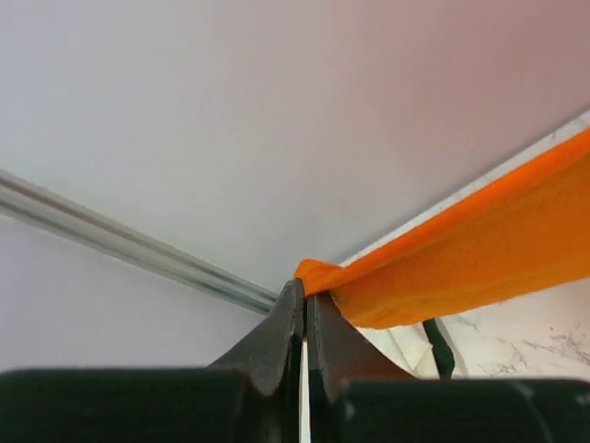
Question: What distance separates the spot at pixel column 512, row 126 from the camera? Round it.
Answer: 56 cm

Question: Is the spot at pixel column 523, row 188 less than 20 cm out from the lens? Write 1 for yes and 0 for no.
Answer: 1

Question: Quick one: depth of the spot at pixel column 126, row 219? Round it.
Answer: 55 cm

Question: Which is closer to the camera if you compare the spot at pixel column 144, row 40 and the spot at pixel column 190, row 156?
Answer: The spot at pixel column 144, row 40

